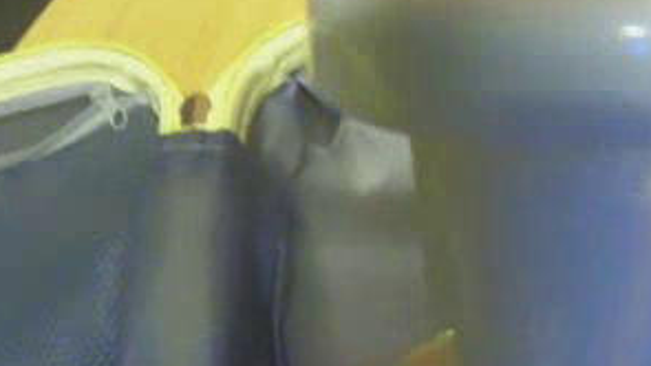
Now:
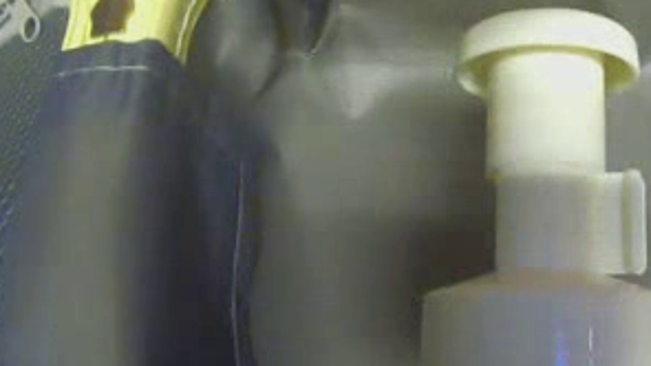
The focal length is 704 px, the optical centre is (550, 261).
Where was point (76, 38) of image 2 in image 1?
[168, 127]
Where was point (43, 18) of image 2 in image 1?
[129, 111]
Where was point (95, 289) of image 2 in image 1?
[196, 301]
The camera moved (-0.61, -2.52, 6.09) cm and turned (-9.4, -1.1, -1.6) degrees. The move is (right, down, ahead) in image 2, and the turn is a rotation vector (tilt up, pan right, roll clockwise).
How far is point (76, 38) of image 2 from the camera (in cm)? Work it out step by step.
Same point in image 1: (168, 127)
Lens distortion: too large to triangulate
Depth by eye: about 13.8 cm
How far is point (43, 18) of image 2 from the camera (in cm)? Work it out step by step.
Same point in image 1: (129, 111)
Lens distortion: too large to triangulate
Depth by eye: about 14.6 cm
